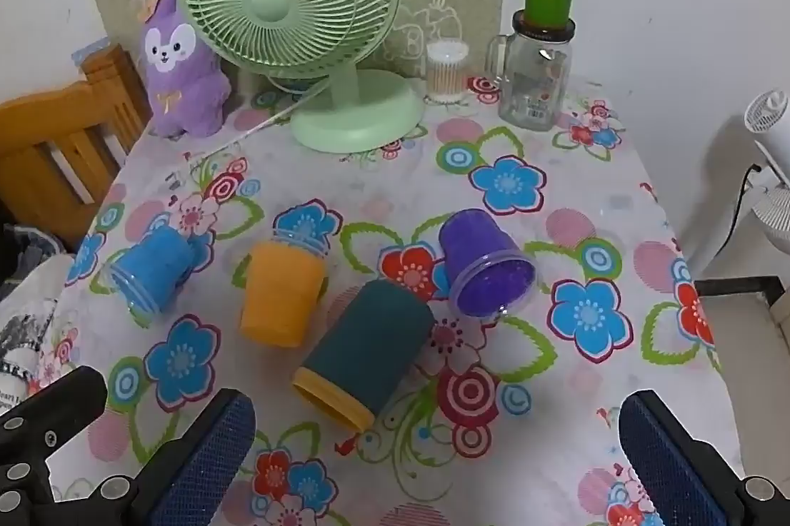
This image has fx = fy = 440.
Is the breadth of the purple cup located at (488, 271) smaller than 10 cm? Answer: yes
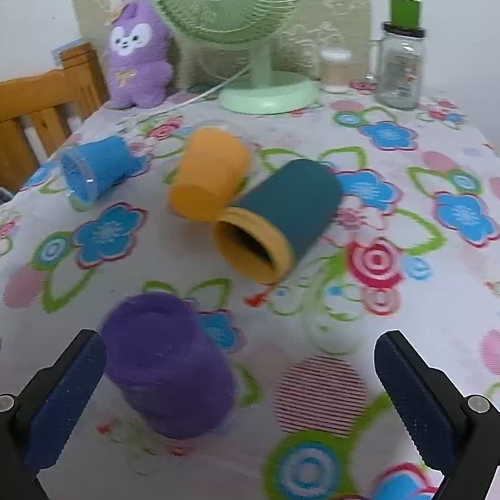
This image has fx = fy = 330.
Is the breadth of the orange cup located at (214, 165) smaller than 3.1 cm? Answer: no
